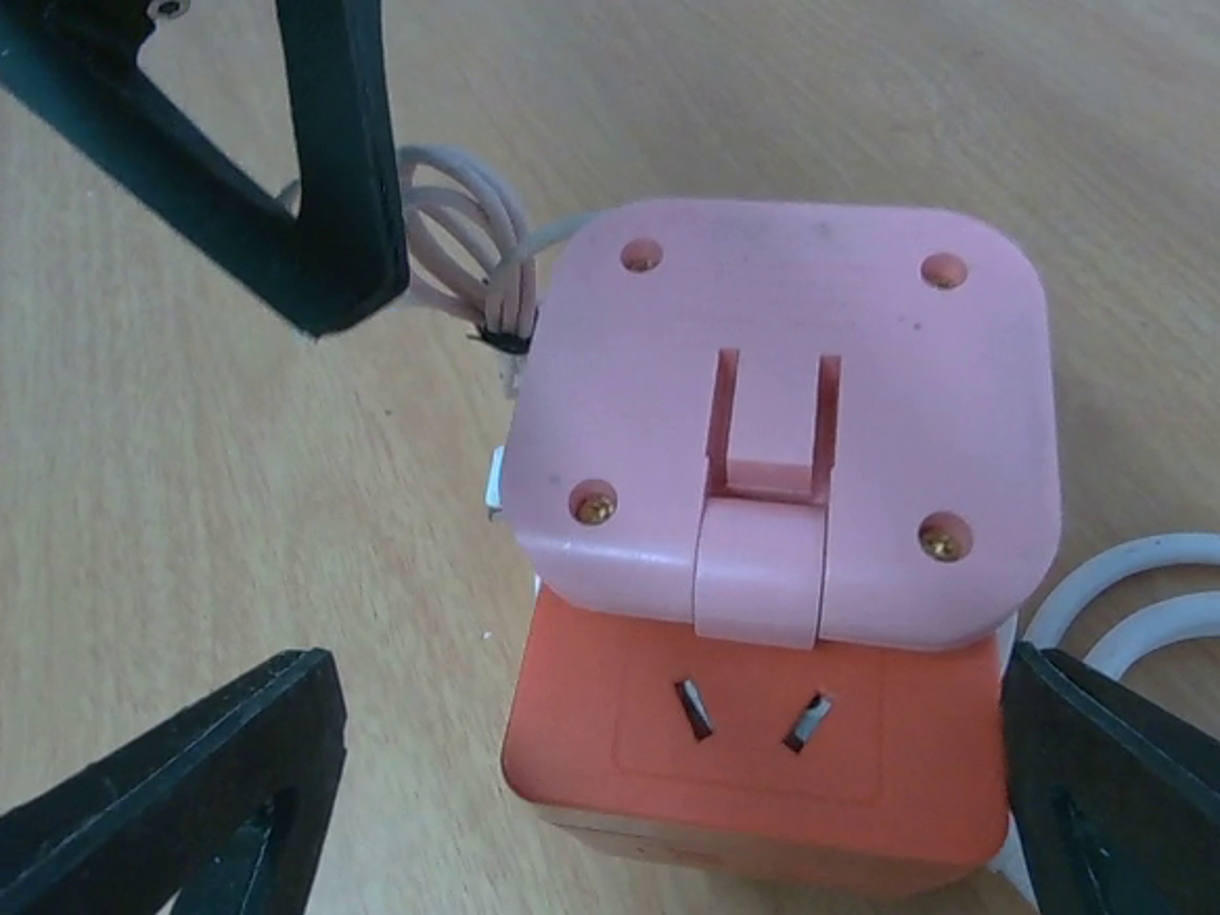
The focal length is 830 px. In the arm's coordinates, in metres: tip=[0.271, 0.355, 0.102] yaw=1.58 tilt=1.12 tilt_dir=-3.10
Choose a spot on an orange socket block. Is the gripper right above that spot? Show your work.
Orange socket block: pixel (653, 735)
Where the gripper would land: (670, 705)
Error right in the image ≈ -0.002 m
Error up in the image ≈ -0.004 m
Image right, in the arm's axes = (cos(yaw), sin(yaw)) = (cos(1.58), sin(1.58)) = (-0.009, 1.000)
Image up, in the arm's axes = (-sin(yaw), cos(yaw)) = (-1.000, -0.009)
Move = error right * image right + error up * image up = -0.002 * (-0.009, 1.000) + (-0.004) * (-1.000, -0.009) = (0.004, -0.002) m
Target = tip + move = (0.271, 0.355) + (0.004, -0.002) = (0.275, 0.353) m
Length of the move = sqrt(0.004^2 + (-0.002)^2) = 0.004 m
Lined up (within 0.02 m)? 0.004 < 0.02, so yes
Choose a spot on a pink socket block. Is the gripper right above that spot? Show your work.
Pink socket block: pixel (798, 392)
Where the gripper would land: (670, 705)
Error right in the image ≈ 0.016 m
Error up in the image ≈ 0.030 m
Image right, in the arm's axes = (cos(yaw), sin(yaw)) = (cos(1.58), sin(1.58)) = (-0.009, 1.000)
Image up, in the arm's axes = (-sin(yaw), cos(yaw)) = (-1.000, -0.009)
Move = error right * image right + error up * image up = 0.016 * (-0.009, 1.000) + 0.030 * (-1.000, -0.009) = (-0.030, 0.016) m
Target = tip + move = (0.271, 0.355) + (-0.030, 0.016) = (0.241, 0.371) m
Length of the move = sqrt((-0.030)^2 + 0.016^2) = 0.034 m
Lined up (within 0.02 m)? 0.034 >= 0.02, so no
